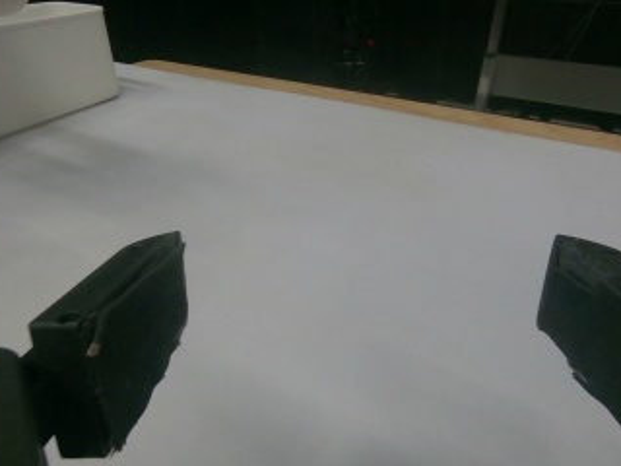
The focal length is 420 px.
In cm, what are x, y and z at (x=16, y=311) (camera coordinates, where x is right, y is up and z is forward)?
(-15.5, -4.2, 22.4)

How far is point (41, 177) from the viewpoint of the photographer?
0.344 meters

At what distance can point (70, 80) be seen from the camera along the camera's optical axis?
44.2 cm

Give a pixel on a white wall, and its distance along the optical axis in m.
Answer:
(0, 72), 0.385 m

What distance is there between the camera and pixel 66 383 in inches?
2.43

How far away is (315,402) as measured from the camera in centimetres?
17.7

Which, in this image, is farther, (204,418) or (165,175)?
(165,175)

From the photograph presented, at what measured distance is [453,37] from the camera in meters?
1.626

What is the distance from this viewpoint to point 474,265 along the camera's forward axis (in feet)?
0.799

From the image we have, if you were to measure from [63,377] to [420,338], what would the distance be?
0.169m

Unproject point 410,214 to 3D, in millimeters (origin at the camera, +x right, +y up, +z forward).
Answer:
(69, 13, 288)

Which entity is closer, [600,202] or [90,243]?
[90,243]

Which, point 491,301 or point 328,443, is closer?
point 328,443

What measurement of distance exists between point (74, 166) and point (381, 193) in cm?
25.8

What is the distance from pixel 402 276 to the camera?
238 mm

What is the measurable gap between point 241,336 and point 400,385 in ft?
0.257

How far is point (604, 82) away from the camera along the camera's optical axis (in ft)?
4.663

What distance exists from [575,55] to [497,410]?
1733 millimetres
